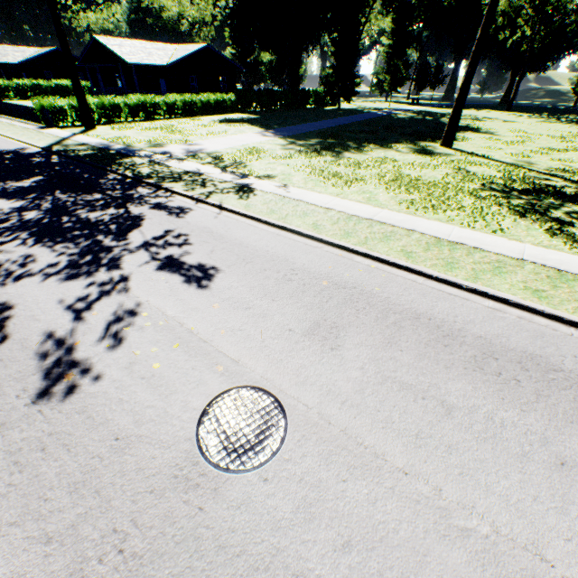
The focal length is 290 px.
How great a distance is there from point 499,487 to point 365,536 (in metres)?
1.65

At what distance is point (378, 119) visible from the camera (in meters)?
33.8

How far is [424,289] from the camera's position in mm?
6246

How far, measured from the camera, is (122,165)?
44.3 feet

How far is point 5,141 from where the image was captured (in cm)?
1800

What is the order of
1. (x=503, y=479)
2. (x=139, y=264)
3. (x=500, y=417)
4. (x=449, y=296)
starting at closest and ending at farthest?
(x=503, y=479) → (x=500, y=417) → (x=449, y=296) → (x=139, y=264)

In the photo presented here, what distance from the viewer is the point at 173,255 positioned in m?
7.12

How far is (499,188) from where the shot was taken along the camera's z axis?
41.0 ft

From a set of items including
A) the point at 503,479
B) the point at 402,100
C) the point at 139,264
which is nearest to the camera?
the point at 503,479

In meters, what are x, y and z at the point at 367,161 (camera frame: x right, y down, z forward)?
(4.35, -7.11, 16.08)

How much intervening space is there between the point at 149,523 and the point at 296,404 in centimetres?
199

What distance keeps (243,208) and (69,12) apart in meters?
117

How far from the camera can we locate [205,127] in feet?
81.5

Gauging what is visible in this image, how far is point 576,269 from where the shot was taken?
688cm

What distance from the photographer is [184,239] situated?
308 inches

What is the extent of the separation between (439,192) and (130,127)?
24198 millimetres

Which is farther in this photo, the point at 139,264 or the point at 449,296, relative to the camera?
the point at 139,264

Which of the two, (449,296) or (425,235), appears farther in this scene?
(425,235)

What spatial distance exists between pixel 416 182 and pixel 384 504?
12618mm

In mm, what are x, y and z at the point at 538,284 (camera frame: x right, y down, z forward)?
(5465, -109, 6324)

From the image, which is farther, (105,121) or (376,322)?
(105,121)

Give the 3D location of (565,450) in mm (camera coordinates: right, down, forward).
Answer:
(3388, 1973, 3537)

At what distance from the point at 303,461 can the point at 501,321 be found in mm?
4587
